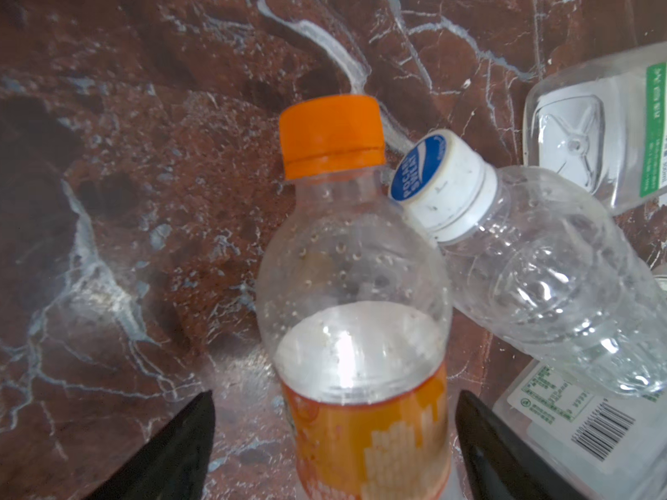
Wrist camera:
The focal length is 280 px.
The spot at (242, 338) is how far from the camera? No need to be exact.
Depth: 116 millimetres.
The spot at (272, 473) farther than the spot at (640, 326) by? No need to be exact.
24 millimetres, approximately.
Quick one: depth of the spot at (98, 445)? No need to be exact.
It's roughly 104 millimetres from the lens.
